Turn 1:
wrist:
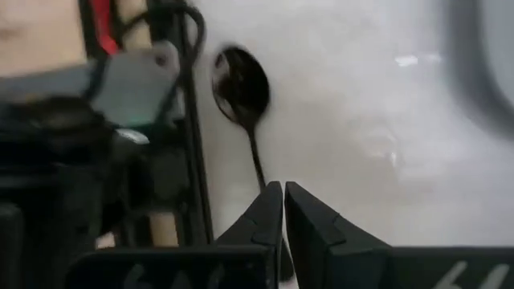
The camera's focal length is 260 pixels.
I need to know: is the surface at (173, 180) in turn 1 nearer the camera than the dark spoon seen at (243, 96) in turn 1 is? Yes
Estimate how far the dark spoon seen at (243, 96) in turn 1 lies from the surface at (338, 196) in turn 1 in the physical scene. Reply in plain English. ~110 mm
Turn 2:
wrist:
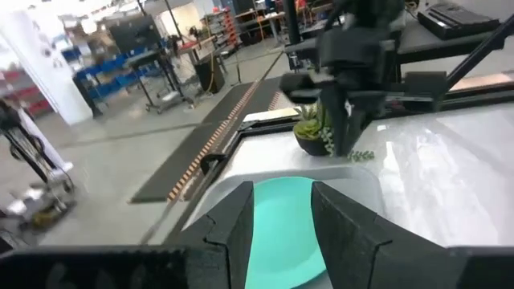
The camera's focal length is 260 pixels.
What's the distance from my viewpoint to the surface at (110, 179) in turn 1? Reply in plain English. The surface at (110, 179) in turn 1 sits about 121 mm away.
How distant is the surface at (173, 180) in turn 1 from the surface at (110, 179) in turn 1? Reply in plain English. That's roughly 47 mm.
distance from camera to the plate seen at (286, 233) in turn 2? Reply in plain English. That's 532 mm.
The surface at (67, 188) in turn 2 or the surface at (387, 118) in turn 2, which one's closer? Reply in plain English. the surface at (387, 118) in turn 2
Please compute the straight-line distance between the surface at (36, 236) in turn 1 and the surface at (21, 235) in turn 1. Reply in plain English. They're about 6 mm apart.
